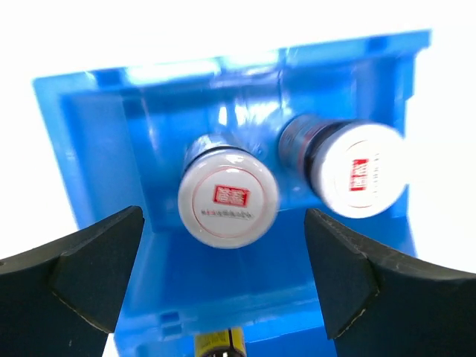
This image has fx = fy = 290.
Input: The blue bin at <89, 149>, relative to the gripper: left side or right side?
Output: Aligning the TCP with the blue bin at <89, 149> requires a shift to the left.
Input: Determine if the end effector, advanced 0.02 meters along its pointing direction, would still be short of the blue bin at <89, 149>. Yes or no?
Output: Yes.
